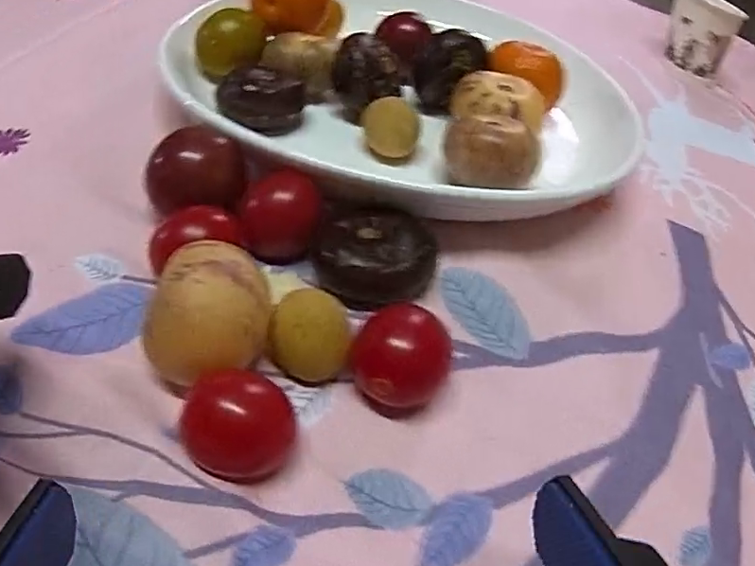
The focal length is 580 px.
Q1. Turn the image a quarter turn counterclockwise. Which of the yellow round fruit at (312, 330) or the orange at (528, 61) would then be further left?
A1. the orange

Q2. If the arm must grab whichever item is horizontally nearer the left edge of the image, which does it take, the orange at (528, 61) or the yellow round fruit at (312, 330)?
A2. the yellow round fruit

Q3. To pan the camera from the orange at (528, 61) toward the red tomato at (238, 429), which way should it not turn, right or left?
A3. right

Q4. Would the lens need a longer focus distance for the orange at (528, 61) than for the yellow round fruit at (312, 330)?
A4. yes

Q5. Which way does the red tomato at (238, 429) travel if it's shoved outward, away from the photo's middle, right or left?
A5. left

Q6. Is the claim 'the orange at (528, 61) is nearer the camera than the yellow round fruit at (312, 330)' false?
A6. yes

